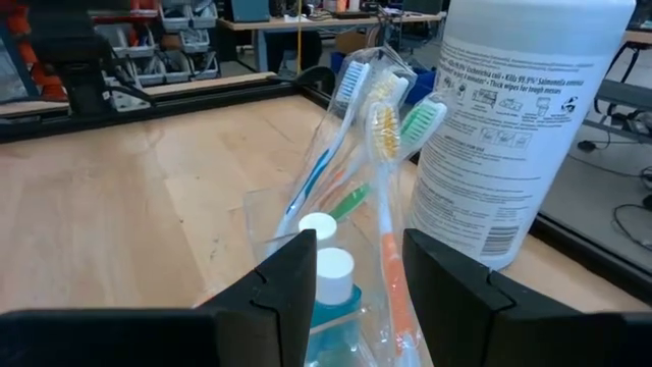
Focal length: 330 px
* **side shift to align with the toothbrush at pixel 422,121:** 0.040 metres right.
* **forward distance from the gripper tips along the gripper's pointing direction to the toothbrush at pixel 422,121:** 0.082 metres.
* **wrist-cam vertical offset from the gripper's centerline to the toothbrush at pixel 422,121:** 0.026 metres up.
